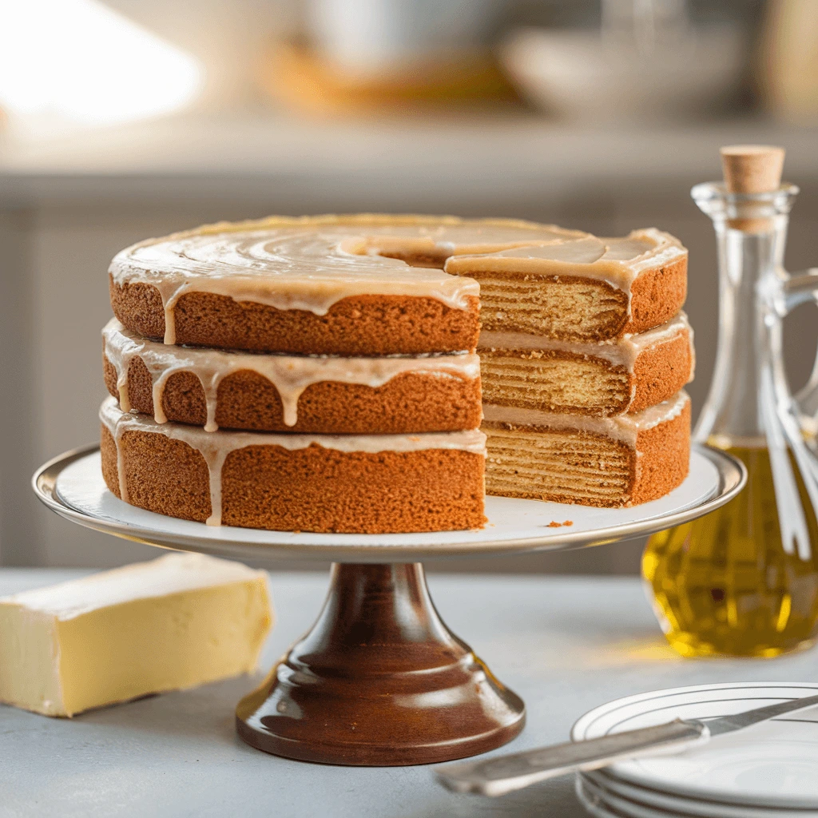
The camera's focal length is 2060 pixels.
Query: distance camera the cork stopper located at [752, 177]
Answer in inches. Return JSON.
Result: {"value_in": 34.7}
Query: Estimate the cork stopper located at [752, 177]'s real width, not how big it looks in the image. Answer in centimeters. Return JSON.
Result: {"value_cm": 2.4}
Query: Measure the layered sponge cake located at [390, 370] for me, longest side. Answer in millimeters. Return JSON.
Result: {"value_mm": 228}
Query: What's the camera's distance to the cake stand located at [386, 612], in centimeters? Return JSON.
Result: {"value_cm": 83.0}
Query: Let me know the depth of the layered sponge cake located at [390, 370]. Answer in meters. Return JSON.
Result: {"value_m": 0.779}
